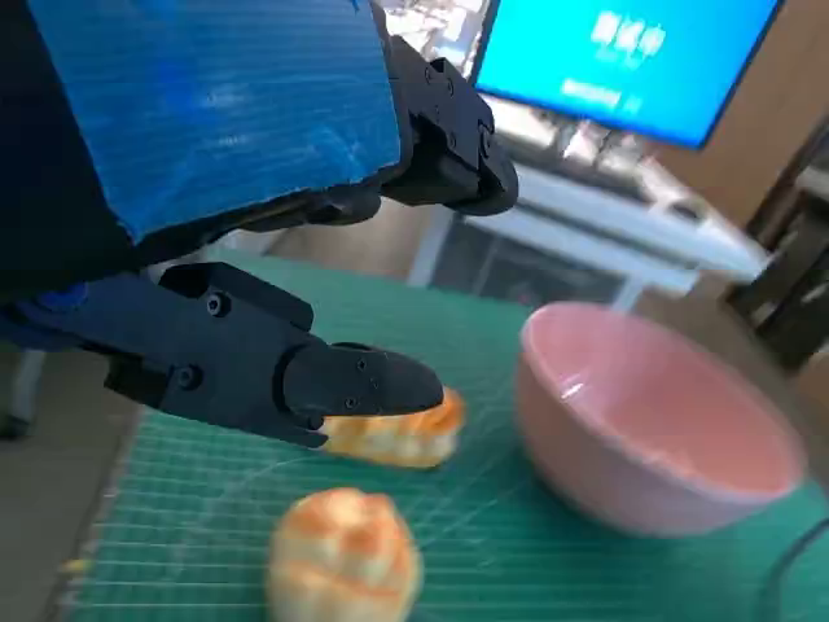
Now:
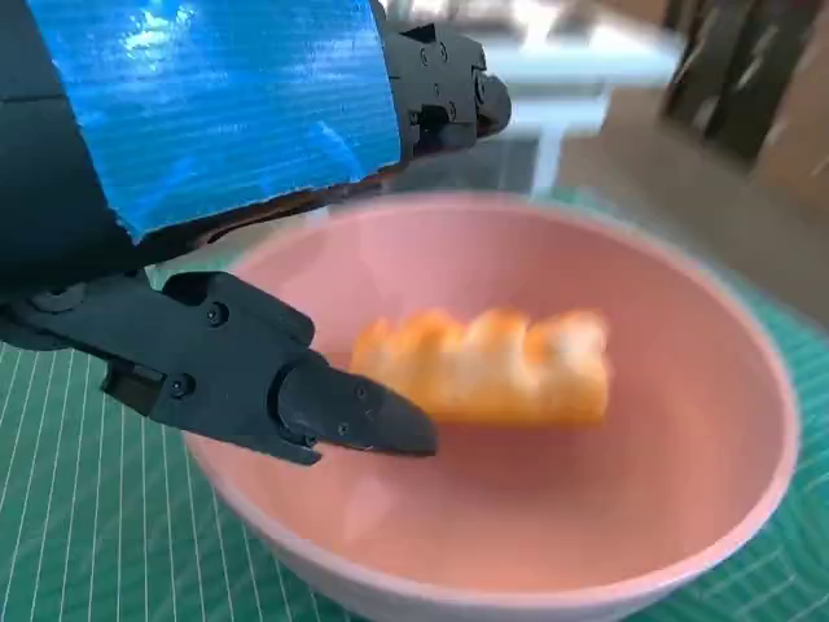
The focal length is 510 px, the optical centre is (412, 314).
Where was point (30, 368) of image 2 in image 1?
[335, 318]
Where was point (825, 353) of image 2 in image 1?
[818, 501]
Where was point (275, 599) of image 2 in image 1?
[495, 488]
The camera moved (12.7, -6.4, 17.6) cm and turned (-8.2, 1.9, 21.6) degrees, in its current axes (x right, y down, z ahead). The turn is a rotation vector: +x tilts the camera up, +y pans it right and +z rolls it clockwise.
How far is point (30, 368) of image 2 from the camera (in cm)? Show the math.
In image 1: (335, 318)
Lens distortion: small
With the camera's turn undone = (335, 318) rotated by (8.2, -1.9, -21.6) degrees = (311, 278)
Shift in x = 311 - 30 = 281 px
Pixels from centre = 311 - 412 = -101 px
Depth = (focal length · move right - pixels from centre · move ahead) / shift = (510 · 12.7 - (-101) · 17.6) / 281 = (6477 - (-1777.6)) / 281 = 8254.6 / 281 = 29.4 cm
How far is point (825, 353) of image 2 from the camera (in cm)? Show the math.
In image 1: (818, 501)
Lens distortion: small
With the camera's turn undone = (818, 501) rotated by (8.2, -1.9, -21.6) degrees = (809, 270)
Shift in y = 270 - 353 = -83 px
Pixels from centre = 270 - 314 = -44 px
Depth = (focal length · move down - pixels from centre · move ahead) / shift = (510 · (-6.4) - (-44) · 17.6) / (-83) = (-3264 - (-774.4)) / (-83) = -2489.6 / (-83) = 30.0 cm
